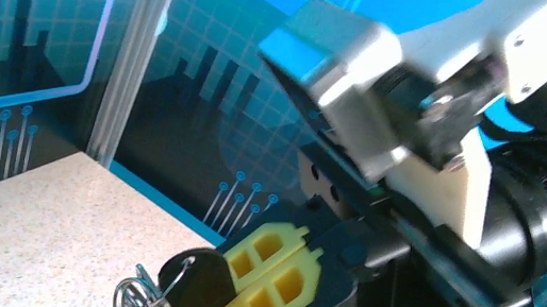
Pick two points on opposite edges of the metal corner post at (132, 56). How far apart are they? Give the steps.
Actual span ~ 5.1 cm
Edge pixels: (119, 52), (148, 63)
Span in pixels = sqrt((148 - 119)**2 + (63 - 52)**2) = 31 px
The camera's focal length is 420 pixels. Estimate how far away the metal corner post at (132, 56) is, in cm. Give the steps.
Depth = focal length * actual span / span in pixels = 420 * 5.1 / 31 = 69.1 cm
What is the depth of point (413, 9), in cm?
56.6
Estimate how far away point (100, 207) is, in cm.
71.5
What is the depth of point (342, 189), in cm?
15.3
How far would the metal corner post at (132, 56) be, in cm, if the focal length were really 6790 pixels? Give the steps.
Depth = focal length * actual span / span in pixels = 6790 * 5.1 / 31 = 1117.1 cm
